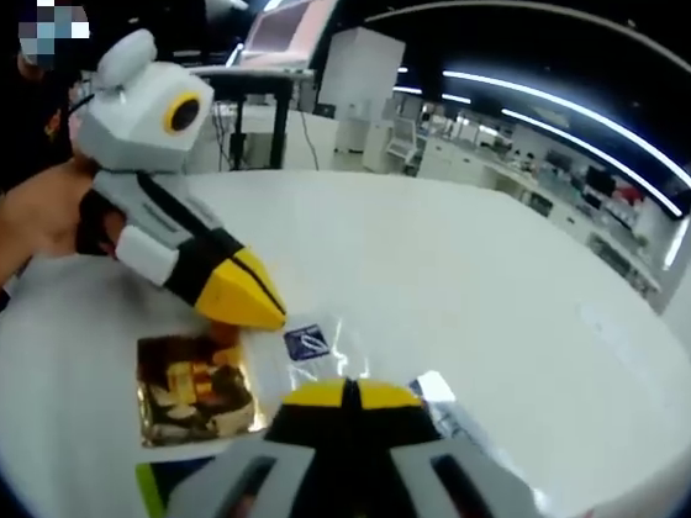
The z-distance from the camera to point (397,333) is 17.4 centimetres.
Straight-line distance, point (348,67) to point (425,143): 210.7 centimetres.
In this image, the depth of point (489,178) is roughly 217.0 centimetres.
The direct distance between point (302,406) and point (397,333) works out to 10.3 centimetres.
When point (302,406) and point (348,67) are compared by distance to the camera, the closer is point (302,406).
